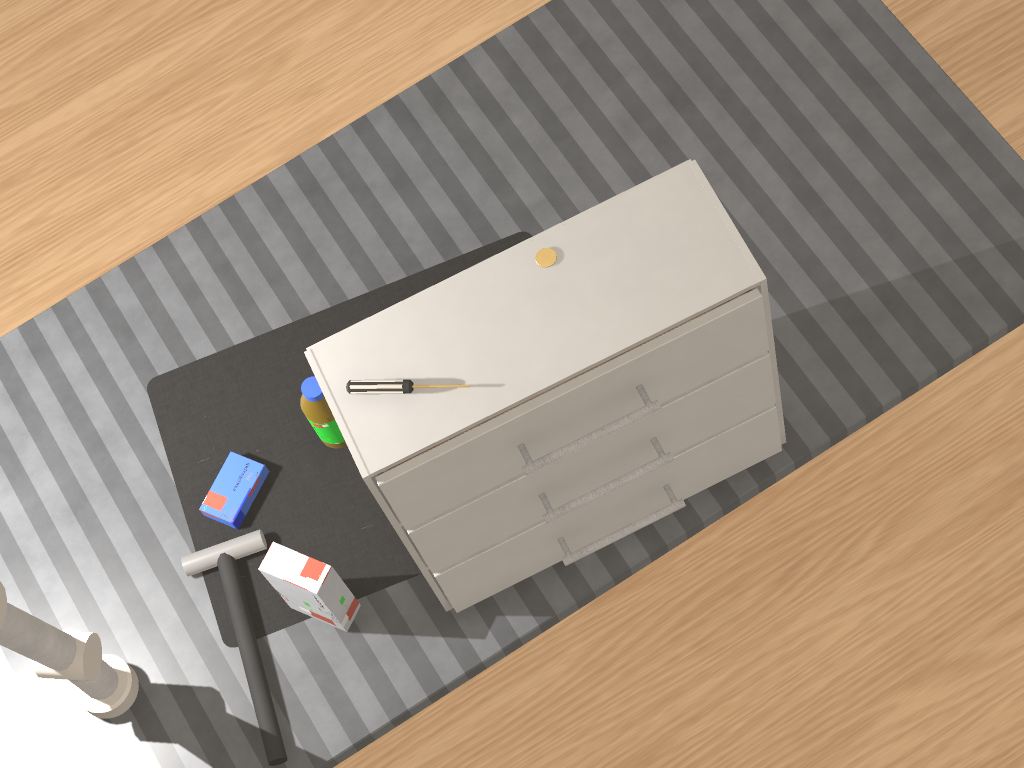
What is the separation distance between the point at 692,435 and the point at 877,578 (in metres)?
0.911

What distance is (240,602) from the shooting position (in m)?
2.667

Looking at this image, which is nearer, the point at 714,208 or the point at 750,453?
the point at 714,208

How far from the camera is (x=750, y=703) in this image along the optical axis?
3.228 m

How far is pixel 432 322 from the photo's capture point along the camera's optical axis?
2.287 metres

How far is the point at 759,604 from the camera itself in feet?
10.798

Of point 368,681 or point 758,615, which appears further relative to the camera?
point 758,615

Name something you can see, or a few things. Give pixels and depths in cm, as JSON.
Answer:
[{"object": "screwdriver", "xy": [388, 386], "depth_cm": 224.5}, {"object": "box", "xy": [234, 490], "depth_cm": 273.3}]

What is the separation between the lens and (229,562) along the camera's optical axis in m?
2.692

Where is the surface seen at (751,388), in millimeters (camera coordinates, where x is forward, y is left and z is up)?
(2438, -283, -5)

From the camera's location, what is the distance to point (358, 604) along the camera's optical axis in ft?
8.705

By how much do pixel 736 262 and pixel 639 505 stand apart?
1.473ft

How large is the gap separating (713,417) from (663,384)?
15.9 centimetres

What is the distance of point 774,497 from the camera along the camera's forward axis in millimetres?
3361

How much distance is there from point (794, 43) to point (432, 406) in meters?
0.960

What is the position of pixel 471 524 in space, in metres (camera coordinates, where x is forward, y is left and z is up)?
(2.417, 0.047, -0.165)

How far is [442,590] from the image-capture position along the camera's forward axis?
263.3 centimetres
